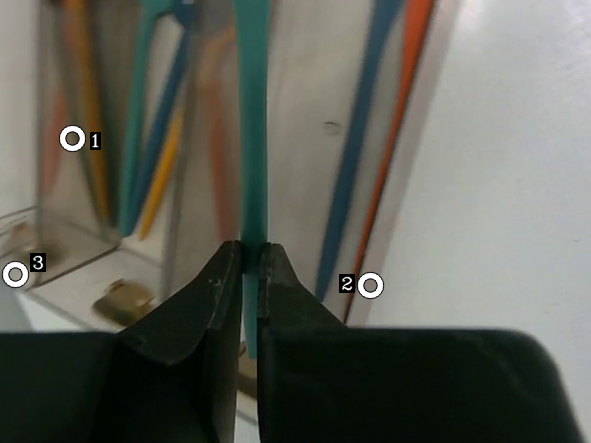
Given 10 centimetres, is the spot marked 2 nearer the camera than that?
No.
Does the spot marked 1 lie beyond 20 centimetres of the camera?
Yes.
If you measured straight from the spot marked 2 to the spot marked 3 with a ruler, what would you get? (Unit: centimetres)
~18.7 centimetres.
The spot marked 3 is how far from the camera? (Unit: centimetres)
~24.4 centimetres.
